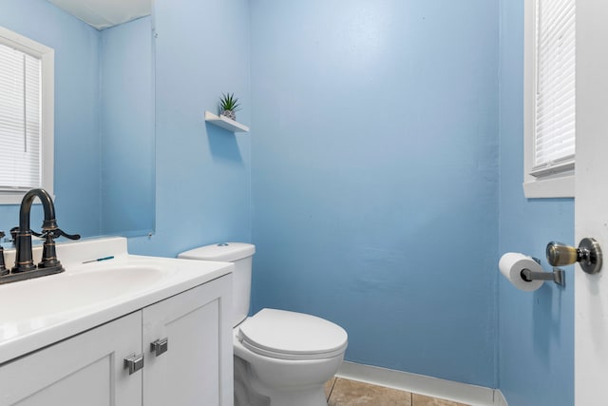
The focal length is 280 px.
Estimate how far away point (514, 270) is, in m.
0.924
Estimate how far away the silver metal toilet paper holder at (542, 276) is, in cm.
84.3
